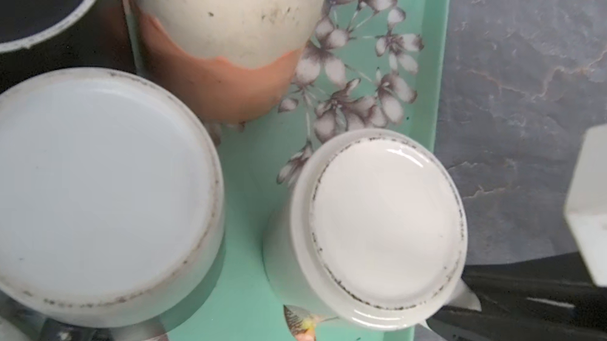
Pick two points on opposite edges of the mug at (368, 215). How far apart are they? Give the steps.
Real span ≈ 7.7 cm
Edges: (356, 325), (378, 128)
Apparent span = √((378 − 356)² + (325 − 128)²) = 198 px
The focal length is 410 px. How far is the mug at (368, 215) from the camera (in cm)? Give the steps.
Depth = focal length × real span / apparent span = 410 × 7.7 / 198 = 15.9 cm
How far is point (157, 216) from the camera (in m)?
0.12
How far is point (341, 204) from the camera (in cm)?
16.2
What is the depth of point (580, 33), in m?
0.39
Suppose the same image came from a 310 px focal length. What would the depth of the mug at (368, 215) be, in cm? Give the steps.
Depth = focal length × real span / apparent span = 310 × 7.7 / 198 = 12.1 cm
